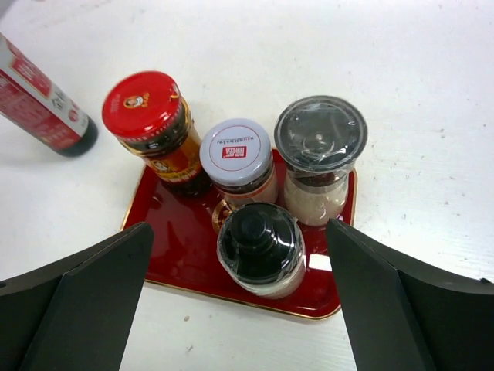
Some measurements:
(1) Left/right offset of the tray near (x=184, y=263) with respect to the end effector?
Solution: 0.063 m to the left to line up with the tray.
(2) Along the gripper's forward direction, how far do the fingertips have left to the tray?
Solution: Something like 0.065 m.
